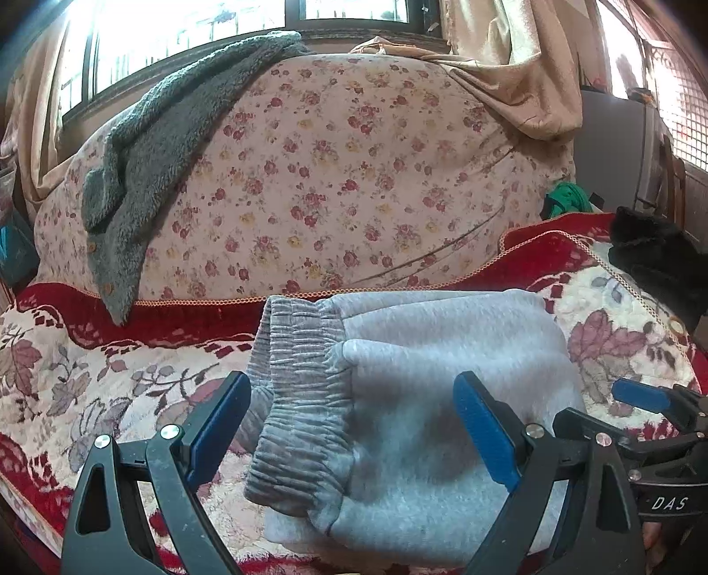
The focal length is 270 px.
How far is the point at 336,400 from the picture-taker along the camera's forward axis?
147 mm

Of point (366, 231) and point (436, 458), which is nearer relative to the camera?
point (436, 458)

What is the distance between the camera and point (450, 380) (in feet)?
0.463

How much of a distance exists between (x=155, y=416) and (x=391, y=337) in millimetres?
305

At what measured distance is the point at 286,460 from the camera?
11.1 centimetres

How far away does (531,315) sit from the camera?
18.8 cm

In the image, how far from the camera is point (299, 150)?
459 millimetres

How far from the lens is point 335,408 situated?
14.5 centimetres

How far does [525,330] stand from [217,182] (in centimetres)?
54.3

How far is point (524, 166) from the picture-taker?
509 millimetres

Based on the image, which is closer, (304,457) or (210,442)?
(210,442)

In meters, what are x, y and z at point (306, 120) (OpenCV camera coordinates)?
(-0.090, -0.348, 0.446)

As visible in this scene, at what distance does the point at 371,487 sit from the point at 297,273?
1.315 feet

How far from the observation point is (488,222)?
1.649 feet

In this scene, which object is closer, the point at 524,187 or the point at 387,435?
the point at 387,435

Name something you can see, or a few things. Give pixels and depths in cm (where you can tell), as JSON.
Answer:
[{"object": "grey sweatpants", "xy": [425, 389], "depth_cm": 13.9}, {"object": "black garment", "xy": [659, 266]}, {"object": "green cloth", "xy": [567, 199], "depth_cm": 48.7}, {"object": "red floral blanket", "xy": [89, 385]}, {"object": "grey-green fleece garment", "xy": [146, 151], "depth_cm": 38.8}]

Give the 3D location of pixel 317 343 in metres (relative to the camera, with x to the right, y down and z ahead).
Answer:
(-0.022, 0.028, 0.167)

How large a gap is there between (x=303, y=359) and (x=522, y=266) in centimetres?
45.9
